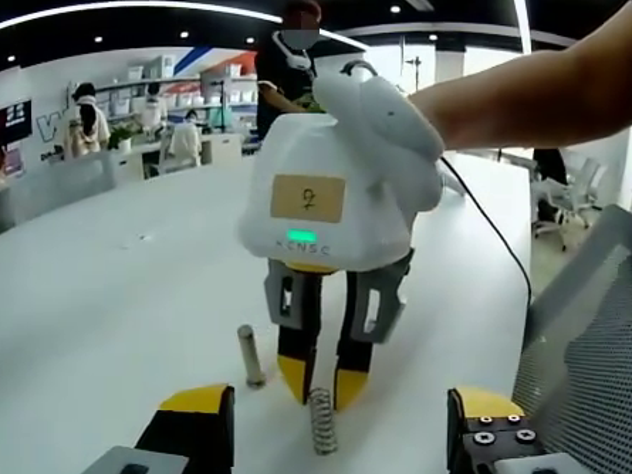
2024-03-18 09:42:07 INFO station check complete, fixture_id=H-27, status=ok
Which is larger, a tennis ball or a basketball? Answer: A basketball is larger than a tennis ball.
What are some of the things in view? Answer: Grippers, spring, metal pin, white table, chairs, people
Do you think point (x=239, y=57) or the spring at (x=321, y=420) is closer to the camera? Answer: the spring at (x=321, y=420)
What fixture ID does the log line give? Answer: The fixture ID in the log line is H-27.
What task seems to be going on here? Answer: Someone seems to be using a hand-held gripper to handle small metal parts on a table.
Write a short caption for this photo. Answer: A white hand-held gripper reaches down to a coiled spring on a white table in a busy office.
